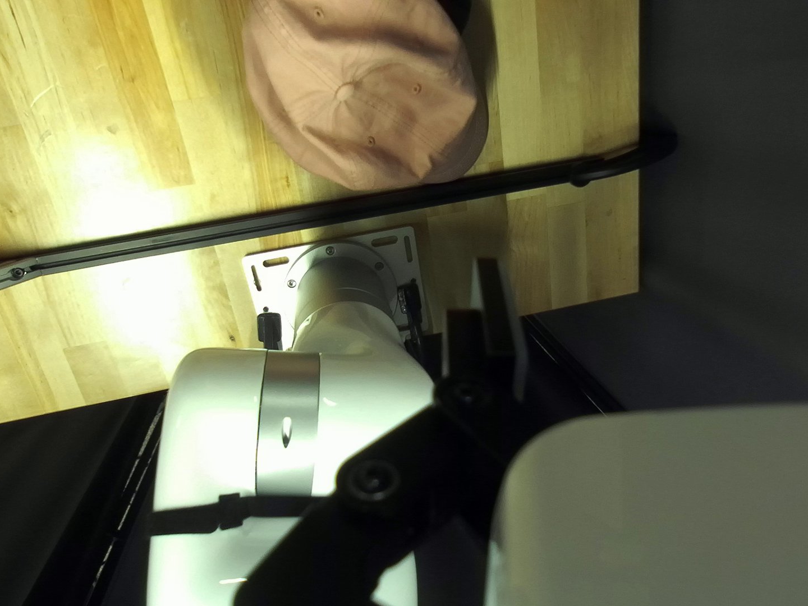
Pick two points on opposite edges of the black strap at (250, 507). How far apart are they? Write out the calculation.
Actual span ≈ 9.7 cm
Edges: (148, 526), (311, 496)
Span in pixels = √((311 − 148)² + (526 − 496)²) = 166 px
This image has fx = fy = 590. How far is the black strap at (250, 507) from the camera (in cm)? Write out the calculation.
Depth = focal length × actual span / span in pixels = 590 × 9.7 / 166 = 34.5 cm
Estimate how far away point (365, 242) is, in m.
0.64
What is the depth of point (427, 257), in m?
0.67
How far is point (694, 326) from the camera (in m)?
0.66
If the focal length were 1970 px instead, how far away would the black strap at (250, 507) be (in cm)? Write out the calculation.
Depth = focal length × actual span / span in pixels = 1970 × 9.7 / 166 = 115.1 cm
